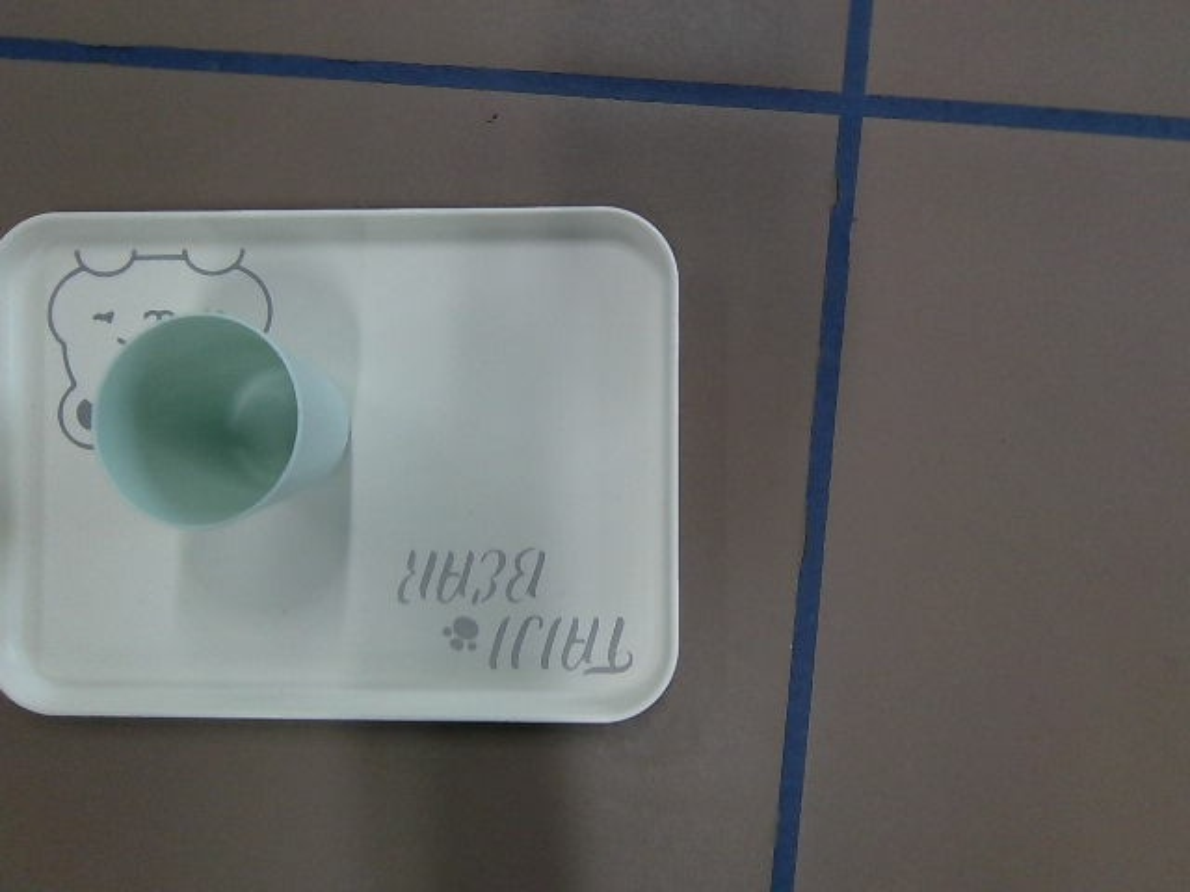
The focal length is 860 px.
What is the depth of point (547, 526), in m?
0.382
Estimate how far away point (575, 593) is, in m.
0.381
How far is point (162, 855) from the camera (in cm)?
38.8
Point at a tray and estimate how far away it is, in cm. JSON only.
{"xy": [476, 571], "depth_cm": 38.3}
